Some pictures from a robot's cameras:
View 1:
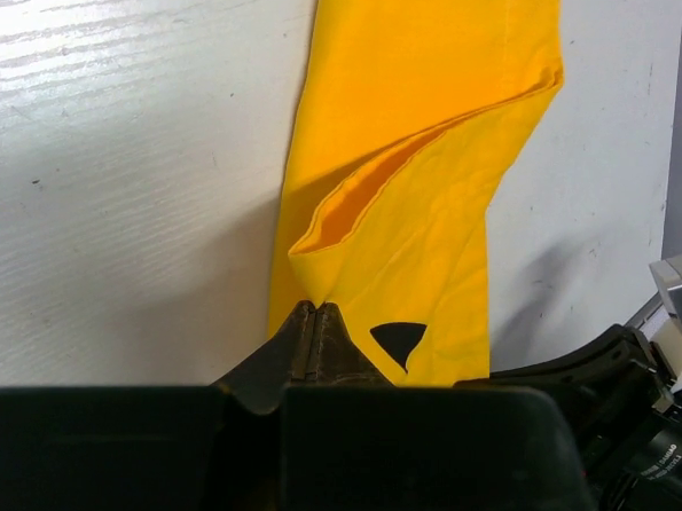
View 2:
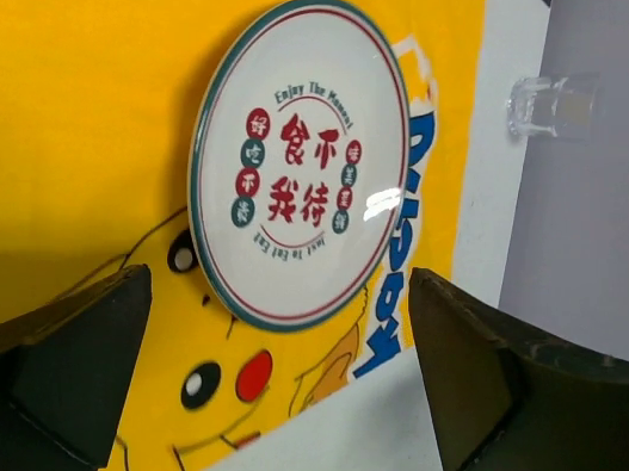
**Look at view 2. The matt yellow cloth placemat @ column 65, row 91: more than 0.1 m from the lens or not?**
yep

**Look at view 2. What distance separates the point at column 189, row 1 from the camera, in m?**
around 0.212 m

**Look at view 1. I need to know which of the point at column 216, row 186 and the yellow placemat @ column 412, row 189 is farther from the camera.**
the yellow placemat @ column 412, row 189

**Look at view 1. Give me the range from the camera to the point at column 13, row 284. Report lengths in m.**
around 0.160 m

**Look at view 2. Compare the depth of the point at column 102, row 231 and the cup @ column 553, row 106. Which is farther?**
the cup @ column 553, row 106

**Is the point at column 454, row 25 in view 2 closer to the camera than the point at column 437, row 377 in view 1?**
nope

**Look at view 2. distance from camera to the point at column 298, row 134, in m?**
around 0.285 m

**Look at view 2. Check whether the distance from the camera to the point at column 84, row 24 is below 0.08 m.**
nope

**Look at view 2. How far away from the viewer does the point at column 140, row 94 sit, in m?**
around 0.204 m

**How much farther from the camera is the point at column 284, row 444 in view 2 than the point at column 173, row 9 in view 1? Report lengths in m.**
0.185 m

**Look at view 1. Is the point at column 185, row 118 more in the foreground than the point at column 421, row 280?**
yep

